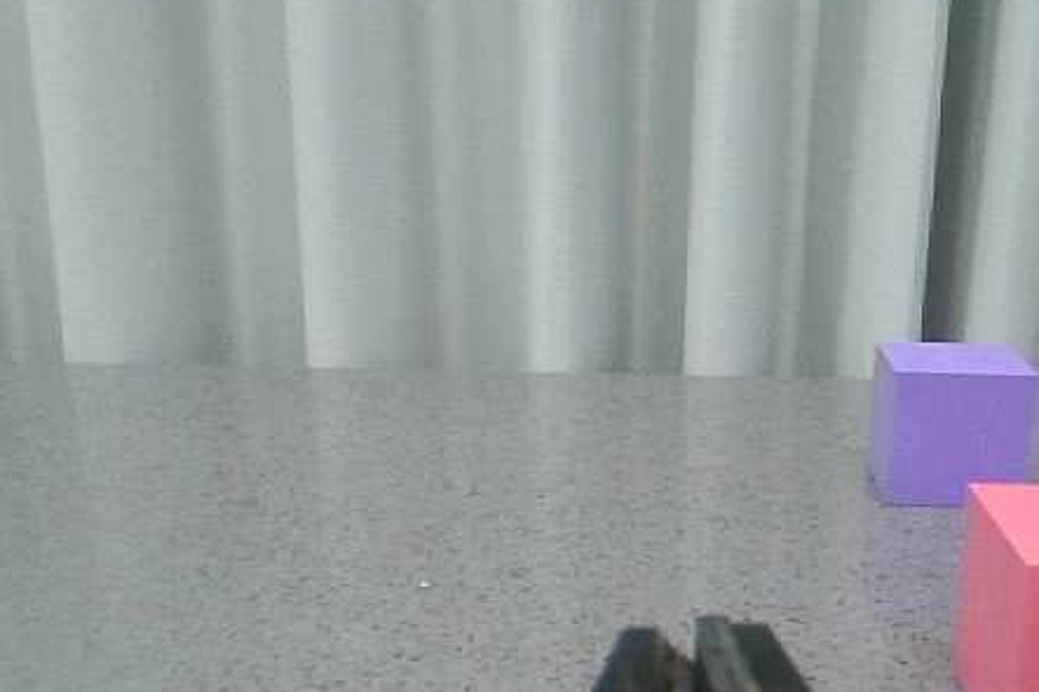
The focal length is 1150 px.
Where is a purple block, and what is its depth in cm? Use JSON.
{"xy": [955, 404], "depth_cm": 47.9}
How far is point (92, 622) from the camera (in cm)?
37.1
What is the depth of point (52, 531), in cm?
44.3
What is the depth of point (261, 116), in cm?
67.3
